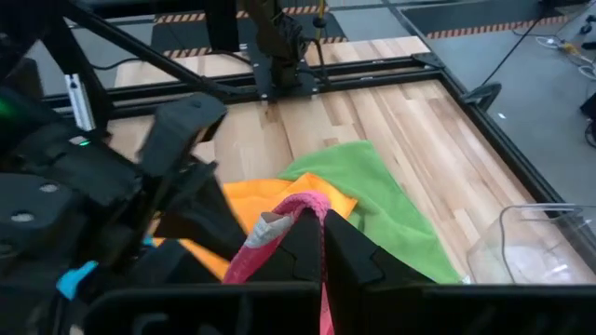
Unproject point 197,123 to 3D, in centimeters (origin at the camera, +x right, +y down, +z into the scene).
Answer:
(-4.9, -2.4, 15.4)

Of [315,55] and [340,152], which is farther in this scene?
[315,55]

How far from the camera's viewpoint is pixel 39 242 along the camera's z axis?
0.124 meters

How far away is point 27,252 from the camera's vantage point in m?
0.122

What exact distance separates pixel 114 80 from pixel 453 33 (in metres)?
2.825

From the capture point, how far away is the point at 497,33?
2647 mm

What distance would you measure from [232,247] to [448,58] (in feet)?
8.860

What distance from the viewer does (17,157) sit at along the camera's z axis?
161mm

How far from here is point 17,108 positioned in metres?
0.165

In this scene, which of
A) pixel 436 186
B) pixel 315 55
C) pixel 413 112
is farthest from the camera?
pixel 315 55

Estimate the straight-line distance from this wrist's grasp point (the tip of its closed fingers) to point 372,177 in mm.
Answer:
427

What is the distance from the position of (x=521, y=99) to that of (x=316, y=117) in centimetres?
217.5

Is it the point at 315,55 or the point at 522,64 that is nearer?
the point at 315,55

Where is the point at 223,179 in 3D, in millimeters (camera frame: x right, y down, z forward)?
(-121, 17, 517)

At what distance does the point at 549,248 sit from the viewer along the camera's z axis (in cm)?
46.9

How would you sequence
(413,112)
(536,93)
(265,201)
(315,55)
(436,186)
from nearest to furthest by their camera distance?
1. (265,201)
2. (436,186)
3. (413,112)
4. (315,55)
5. (536,93)

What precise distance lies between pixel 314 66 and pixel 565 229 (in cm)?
55.5

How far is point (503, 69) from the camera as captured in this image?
231.3 centimetres

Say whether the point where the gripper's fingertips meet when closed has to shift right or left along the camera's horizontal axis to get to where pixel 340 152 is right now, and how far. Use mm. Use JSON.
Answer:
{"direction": "right", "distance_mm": 70}

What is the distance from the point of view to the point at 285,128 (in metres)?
0.597

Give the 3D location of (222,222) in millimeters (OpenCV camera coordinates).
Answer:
(-47, 35, 196)

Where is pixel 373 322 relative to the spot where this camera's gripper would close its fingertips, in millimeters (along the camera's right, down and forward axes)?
(4, 10, -52)

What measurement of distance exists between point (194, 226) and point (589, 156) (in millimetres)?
2441

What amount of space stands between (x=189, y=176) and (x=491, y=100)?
2.321 ft

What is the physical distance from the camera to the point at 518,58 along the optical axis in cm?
241.8

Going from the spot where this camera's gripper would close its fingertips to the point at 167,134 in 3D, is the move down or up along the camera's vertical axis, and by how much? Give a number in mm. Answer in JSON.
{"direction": "up", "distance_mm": 36}

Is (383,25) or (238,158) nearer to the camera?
(238,158)
